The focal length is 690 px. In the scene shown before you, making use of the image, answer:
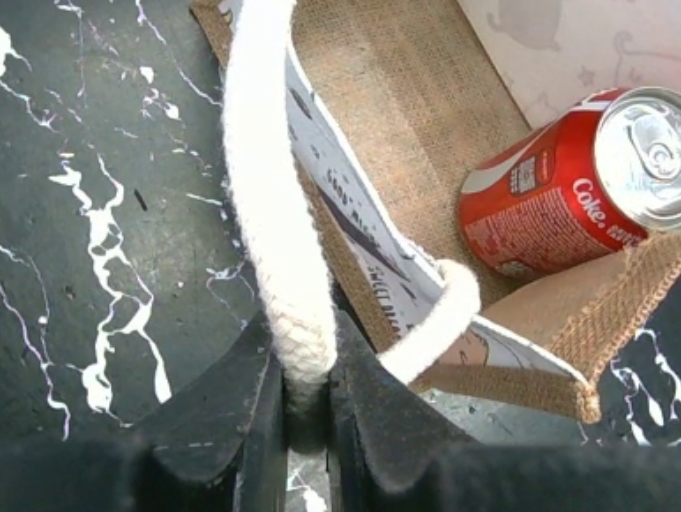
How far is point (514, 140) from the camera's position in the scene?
0.362 m

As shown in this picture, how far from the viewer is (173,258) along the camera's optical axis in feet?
1.029

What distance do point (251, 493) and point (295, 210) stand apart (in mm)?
40

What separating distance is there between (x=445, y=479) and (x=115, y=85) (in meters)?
0.315

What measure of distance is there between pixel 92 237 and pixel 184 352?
0.066 meters

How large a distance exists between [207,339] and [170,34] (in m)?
0.147

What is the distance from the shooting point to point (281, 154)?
0.339 ft

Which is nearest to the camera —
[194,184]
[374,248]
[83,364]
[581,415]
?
[581,415]

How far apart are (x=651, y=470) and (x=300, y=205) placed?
7.3 centimetres

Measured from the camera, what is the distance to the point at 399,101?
34.7 centimetres

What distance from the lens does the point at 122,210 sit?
1.020 ft

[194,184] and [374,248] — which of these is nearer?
[374,248]

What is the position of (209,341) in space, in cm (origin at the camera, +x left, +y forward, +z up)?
(6.0, 31.3, -3.9)

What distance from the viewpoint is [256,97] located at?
108mm

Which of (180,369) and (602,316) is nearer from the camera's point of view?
(602,316)

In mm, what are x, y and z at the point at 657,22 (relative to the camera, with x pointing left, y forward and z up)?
(-119, 260, 88)

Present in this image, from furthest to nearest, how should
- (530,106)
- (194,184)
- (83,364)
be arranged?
(530,106) → (194,184) → (83,364)

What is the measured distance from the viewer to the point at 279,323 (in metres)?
0.105

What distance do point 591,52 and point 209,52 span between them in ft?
0.575

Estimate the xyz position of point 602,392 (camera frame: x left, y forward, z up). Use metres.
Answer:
(-0.133, 0.357, -0.069)

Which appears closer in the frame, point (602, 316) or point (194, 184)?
point (602, 316)

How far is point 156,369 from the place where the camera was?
306 millimetres

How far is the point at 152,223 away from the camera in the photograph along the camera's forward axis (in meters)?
0.314
